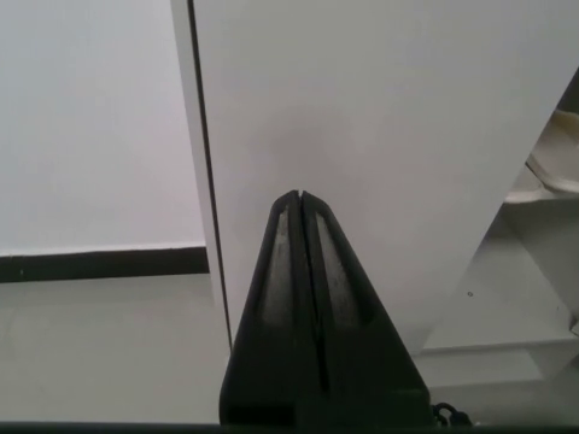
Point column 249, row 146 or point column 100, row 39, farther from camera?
Point column 100, row 39.

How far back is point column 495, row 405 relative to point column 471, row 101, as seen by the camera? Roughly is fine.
Roughly 40 cm.

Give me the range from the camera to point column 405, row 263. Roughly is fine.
Roughly 42 cm.

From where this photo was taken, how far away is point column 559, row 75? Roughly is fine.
Roughly 29 cm.

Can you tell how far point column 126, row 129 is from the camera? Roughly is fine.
Roughly 61 cm.

